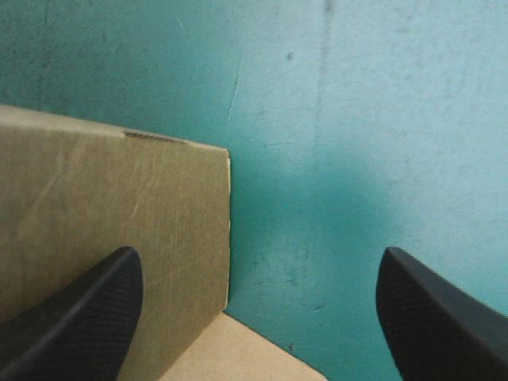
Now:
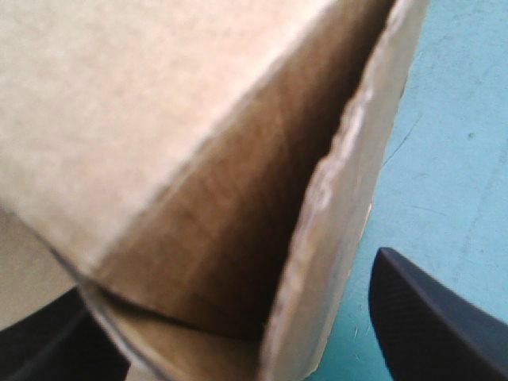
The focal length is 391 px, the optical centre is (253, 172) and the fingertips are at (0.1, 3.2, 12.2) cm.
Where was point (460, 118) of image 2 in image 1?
[275, 41]
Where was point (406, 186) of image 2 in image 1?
[253, 130]
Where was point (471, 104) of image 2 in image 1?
[280, 21]
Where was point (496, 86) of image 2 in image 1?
out of view
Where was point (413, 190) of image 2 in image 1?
[259, 132]
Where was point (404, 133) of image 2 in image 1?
[233, 78]
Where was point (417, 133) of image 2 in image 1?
[244, 73]
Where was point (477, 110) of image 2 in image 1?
[288, 26]
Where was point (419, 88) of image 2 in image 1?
[229, 23]
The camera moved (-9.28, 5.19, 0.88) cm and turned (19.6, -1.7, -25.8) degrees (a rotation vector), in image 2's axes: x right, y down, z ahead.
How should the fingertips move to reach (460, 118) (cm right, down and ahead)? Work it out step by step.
Match in image 1: (275, 41)
Lens distortion: small
Without the rotation = (275, 41) rotated by (-19.6, 1.7, 25.8) degrees = (309, 199)
Disparity in x = 309 - 460 = -151 px
Pixels from centre = 309 - 253 = 56 px
Depth = (focal length * move right - pixels from centre * move ahead) / disparity = (391 * (-9.28) - 56 * 0.88) / (-151) = (-3628.48 - 49.28) / (-151) = -3677.76 / (-151) = 24.4 cm
Right of the camera = (x - centre x) * depth / focal length = (460 - 253) * 24.4 / 391 = 12.9 cm
Down from the camera = (y - centre y) * depth / focal length = (118 - 172) * 24.4 / 391 = -3.4 cm
From the fingertips = (right, down, depth) - fingertips = (12.9, -3.4, 24.4) - (0.1, 3.2, 12.2) = (12.8, -6.6, 12.2) cm
Would the fingertips close on that exact spot? no
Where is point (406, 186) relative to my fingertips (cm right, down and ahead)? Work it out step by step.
Match in image 1: (253, 130)
Lens distortion: small
Without the rotation = (253, 130) rotated by (-19.6, 1.7, 25.8) degrees = (253, 268)
Disparity in x = 253 - 406 = -153 px
Pixels from centre = 253 - 253 = 0 px
Depth = (focal length * move right - pixels from centre * move ahead) / disparity = (391 * (-9.28) - 0 * 0.88) / (-153) = (-3628.48 - 0) / (-153) = -3628.48 / (-153) = 23.7 cm
Right of the camera = (x - centre x) * depth / focal length = (406 - 253) * 23.7 / 391 = 9.3 cm
Down from the camera = (y - centre y) * depth / focal length = (186 - 172) * 23.7 / 391 = 0.8 cm
From the fingertips = (right, down, depth) - fingertips = (9.3, 0.8, 23.7) - (0.1, 3.2, 12.2) = (9.2, -2.4, 11.5) cm
Would the fingertips close on that exact spot? no
